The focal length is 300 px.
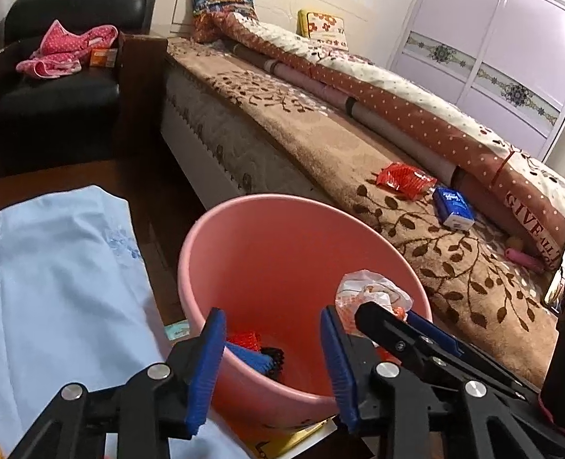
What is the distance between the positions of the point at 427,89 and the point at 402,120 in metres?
2.394

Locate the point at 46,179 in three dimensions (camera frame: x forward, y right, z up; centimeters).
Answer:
(93.9, -96.4, 21.8)

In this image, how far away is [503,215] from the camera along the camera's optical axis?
0.462 metres

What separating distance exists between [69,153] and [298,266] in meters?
1.169

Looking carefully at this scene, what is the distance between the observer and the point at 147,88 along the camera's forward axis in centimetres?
104.0

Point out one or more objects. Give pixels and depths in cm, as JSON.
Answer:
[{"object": "shiny red wrapper", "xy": [405, 180], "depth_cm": 45.6}, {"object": "fuzzy leaf-patterned bedspread", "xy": [448, 251], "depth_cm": 38.2}]

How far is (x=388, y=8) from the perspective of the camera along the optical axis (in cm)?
205.7

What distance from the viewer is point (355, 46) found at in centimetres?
216.7

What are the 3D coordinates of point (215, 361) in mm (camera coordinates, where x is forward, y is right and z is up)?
(96, -23, -46)

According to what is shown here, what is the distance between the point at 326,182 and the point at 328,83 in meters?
0.450

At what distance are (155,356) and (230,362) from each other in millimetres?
60

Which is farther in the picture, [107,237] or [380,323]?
[107,237]

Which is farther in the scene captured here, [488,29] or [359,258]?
[488,29]

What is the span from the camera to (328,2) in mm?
1754

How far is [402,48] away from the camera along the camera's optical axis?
2.478m

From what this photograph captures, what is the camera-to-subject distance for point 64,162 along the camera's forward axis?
3.300 feet

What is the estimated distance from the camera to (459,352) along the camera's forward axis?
0.525 feet

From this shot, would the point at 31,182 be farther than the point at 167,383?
Yes
